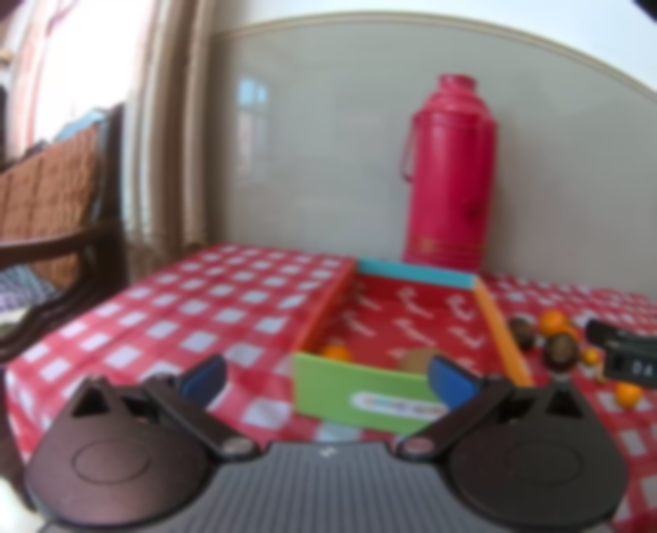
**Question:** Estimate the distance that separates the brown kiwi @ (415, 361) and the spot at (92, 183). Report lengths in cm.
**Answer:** 81.6 cm

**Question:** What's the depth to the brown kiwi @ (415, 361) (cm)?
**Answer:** 22.0 cm

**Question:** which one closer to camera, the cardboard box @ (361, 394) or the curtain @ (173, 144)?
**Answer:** the cardboard box

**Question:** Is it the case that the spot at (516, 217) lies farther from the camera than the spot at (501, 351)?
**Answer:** yes

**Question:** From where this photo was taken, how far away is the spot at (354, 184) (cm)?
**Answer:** 59.5 cm

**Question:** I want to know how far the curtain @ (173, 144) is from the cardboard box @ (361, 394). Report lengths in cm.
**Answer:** 64.8 cm

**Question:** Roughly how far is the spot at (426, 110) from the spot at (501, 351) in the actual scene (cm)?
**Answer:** 36.5 cm

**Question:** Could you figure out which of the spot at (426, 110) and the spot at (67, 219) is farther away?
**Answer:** the spot at (67, 219)

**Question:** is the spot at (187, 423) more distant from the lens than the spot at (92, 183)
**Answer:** no

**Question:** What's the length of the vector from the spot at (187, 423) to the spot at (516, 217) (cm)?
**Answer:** 64.3 cm

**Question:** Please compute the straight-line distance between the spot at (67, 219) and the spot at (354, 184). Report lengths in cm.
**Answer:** 75.3 cm

